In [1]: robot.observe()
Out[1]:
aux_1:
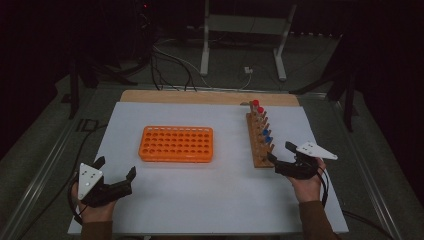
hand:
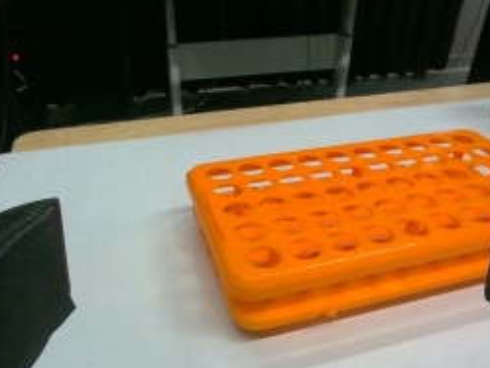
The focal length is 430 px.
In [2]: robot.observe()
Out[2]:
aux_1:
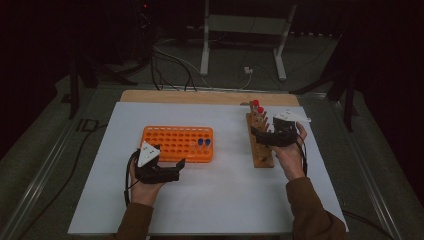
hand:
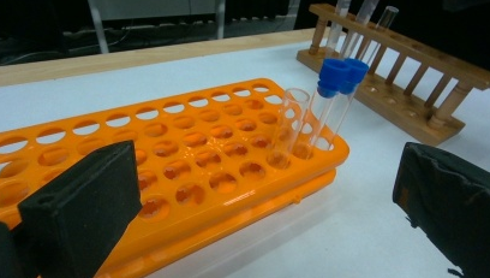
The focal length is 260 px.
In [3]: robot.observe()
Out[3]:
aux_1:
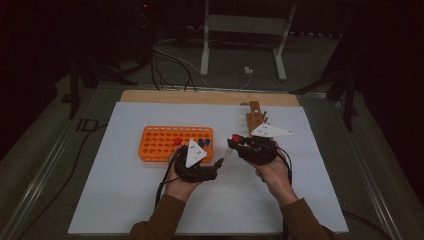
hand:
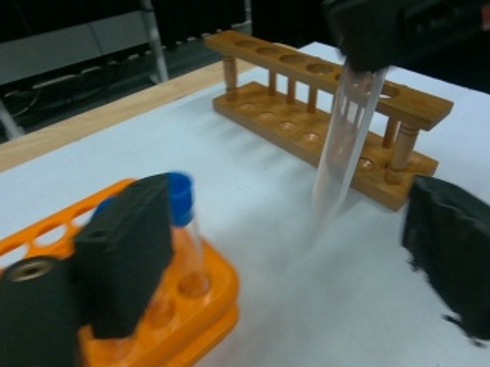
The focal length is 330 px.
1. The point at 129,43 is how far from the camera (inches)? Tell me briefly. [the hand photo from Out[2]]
I'd say 69.6 in.
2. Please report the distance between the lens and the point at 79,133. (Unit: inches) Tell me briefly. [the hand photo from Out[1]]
It's 19.8 in away.
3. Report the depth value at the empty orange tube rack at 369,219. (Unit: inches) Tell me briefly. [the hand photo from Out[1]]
Somewhere near 10.0 in.
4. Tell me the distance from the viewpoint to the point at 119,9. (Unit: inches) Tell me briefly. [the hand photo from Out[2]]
57.4 in or so.
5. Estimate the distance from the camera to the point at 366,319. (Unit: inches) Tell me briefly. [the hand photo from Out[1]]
9.8 in or so.
